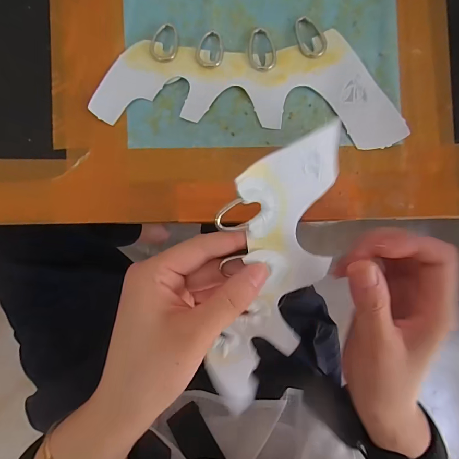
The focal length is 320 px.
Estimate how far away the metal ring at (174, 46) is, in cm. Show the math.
Opposite edges: (164, 24), (164, 62)
Real size ≈ 2.7 cm
Apparent size = 62 − 24 = 38 px
Distance from the camera = focal length × real size / apparent size = 320 × 2.7 / 38 = 22.7 cm
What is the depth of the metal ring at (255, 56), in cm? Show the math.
Opposite edges: (261, 27), (261, 71)
Real size ≈ 3.2 cm
Apparent size = 71 − 27 = 44 px
Distance from the camera = focal length × real size / apparent size = 320 × 3.2 / 44 = 23.3 cm
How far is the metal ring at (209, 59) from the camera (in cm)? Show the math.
Opposite edges: (210, 30), (210, 67)
Real size ≈ 2.7 cm
Apparent size = 67 − 30 = 37 px
Distance from the camera = focal length × real size / apparent size = 320 × 2.7 / 37 = 23.4 cm
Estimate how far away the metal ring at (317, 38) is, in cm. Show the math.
Opposite edges: (305, 16), (316, 58)
Real size ≈ 3.2 cm
Apparent size = √((316 − 305)² + (58 − 16)²) = 43 px
Distance from the camera = focal length × real size / apparent size = 320 × 3.2 / 43 = 23.8 cm
